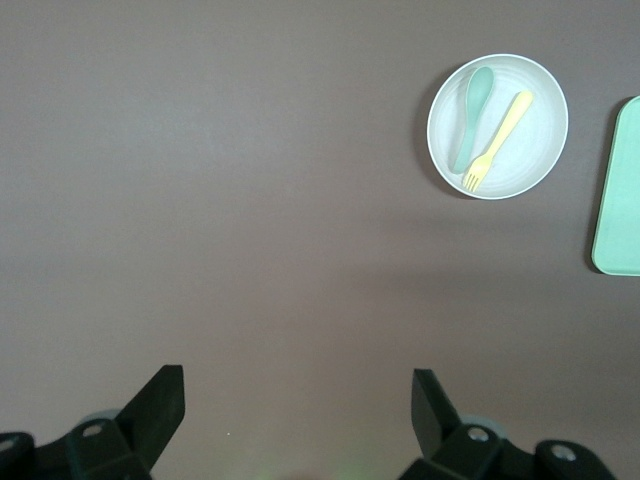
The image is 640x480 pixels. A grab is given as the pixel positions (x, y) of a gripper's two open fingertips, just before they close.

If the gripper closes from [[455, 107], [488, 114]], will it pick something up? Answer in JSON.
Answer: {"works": true}

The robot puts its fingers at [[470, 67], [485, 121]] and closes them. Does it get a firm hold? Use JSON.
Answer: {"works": false, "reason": "blocked"}

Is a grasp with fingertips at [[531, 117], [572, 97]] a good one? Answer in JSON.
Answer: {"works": true}

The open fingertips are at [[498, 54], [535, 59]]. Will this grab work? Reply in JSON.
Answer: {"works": false, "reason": "finger_hits_object"}

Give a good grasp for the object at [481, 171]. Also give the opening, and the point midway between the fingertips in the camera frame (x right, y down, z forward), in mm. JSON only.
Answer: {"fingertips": [[485, 131], [521, 135]], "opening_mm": 54, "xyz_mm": [264, -163, 565]}

